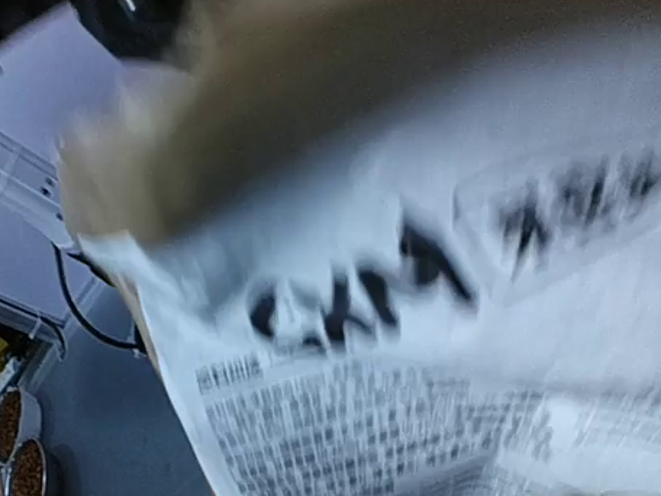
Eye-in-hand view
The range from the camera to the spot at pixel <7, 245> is 0.599 meters.
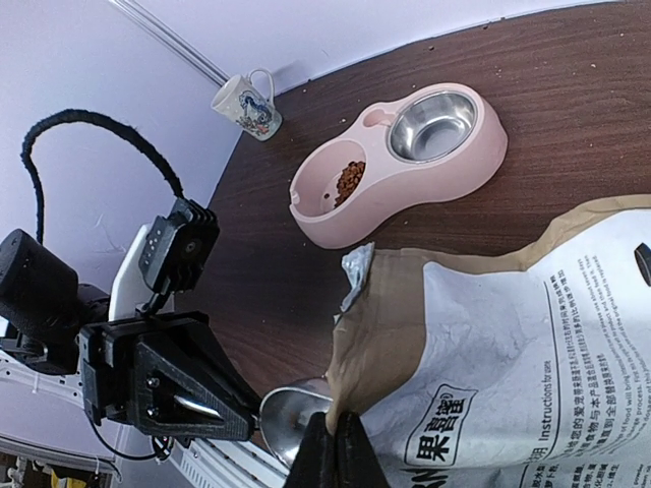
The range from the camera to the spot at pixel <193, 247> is 0.191 meters.
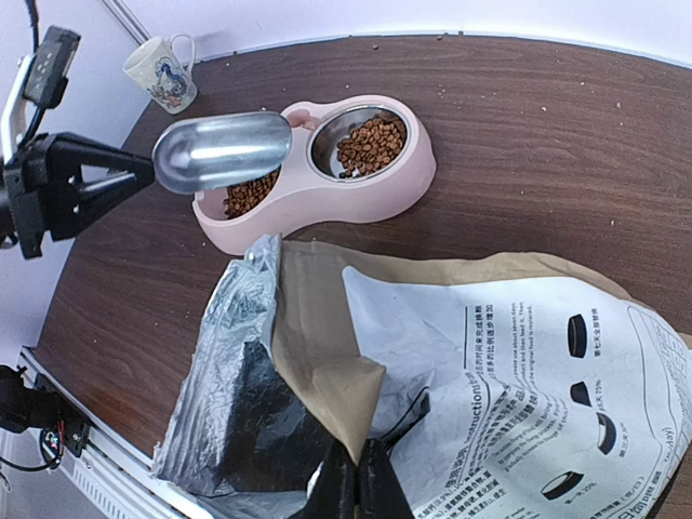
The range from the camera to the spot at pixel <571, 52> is 0.422 meters.
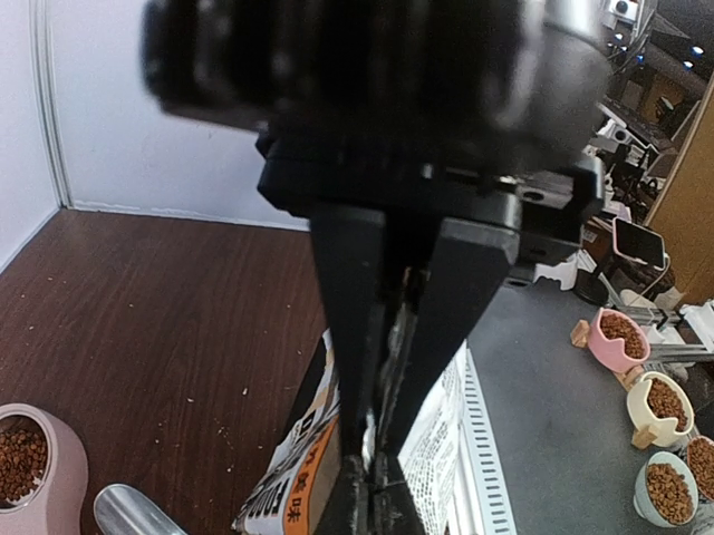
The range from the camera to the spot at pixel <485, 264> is 0.089 meters.
